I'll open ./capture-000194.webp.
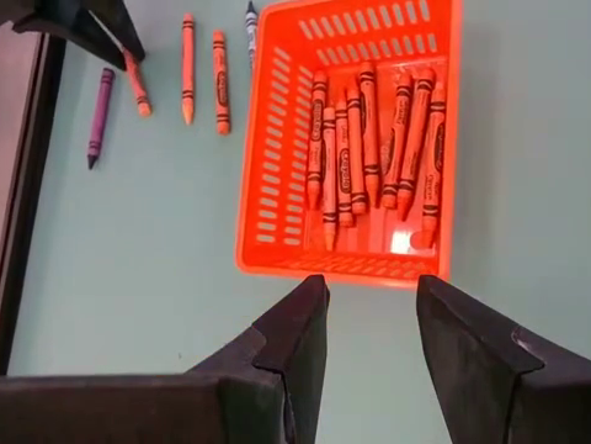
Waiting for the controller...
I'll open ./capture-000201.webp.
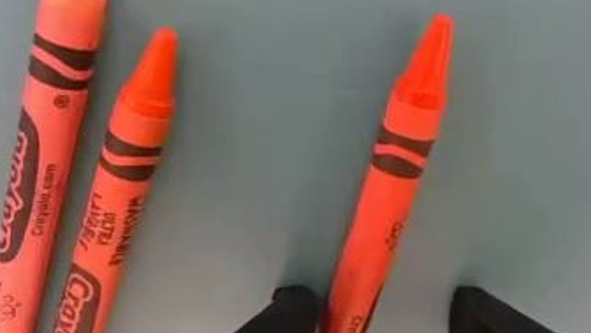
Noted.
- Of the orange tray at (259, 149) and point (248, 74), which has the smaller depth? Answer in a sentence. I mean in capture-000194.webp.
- In the depth comparison of the orange tray at (259, 149) and point (248, 74), the closer one is the orange tray at (259, 149).
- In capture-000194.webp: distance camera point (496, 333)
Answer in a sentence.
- The estimated depth of point (496, 333) from the camera is 6.8cm.
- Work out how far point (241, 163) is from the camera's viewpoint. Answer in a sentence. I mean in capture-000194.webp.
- The estimated depth of point (241, 163) from the camera is 29.5cm.
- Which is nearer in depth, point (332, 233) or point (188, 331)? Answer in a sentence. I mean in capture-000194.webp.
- Of point (332, 233) and point (188, 331), nearest the camera position is point (332, 233).
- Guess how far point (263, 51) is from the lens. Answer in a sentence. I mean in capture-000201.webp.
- The camera is separated from point (263, 51) by 8.4cm.
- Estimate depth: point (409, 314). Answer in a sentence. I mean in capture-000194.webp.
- The depth of point (409, 314) is 22.6cm.
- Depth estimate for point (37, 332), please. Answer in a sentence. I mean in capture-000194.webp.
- From the lens, point (37, 332) is about 38.6cm away.
